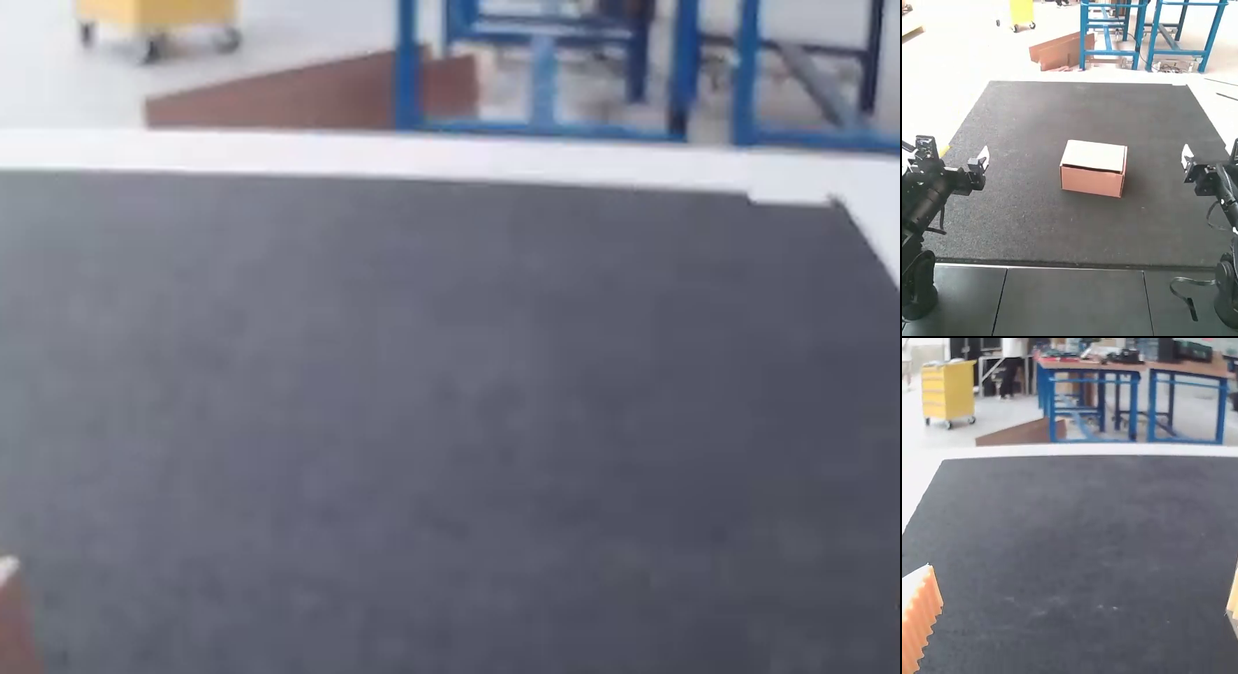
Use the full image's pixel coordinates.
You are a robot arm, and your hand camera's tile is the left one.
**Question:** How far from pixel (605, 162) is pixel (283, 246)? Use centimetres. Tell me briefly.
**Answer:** The actual distance between pixel (283, 246) and pixel (605, 162) is close to 32 centimetres.

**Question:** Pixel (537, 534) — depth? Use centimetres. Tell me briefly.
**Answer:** The distance between the lens and pixel (537, 534) is 53 centimetres.

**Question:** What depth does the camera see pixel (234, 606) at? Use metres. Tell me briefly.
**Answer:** The distance between the lens and pixel (234, 606) is 0.47 metres.

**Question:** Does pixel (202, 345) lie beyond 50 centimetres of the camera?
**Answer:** yes

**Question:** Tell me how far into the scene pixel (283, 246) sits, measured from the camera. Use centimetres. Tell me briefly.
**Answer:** The estimated depth of pixel (283, 246) from the camera is 85 centimetres.

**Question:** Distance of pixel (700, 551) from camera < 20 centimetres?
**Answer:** no

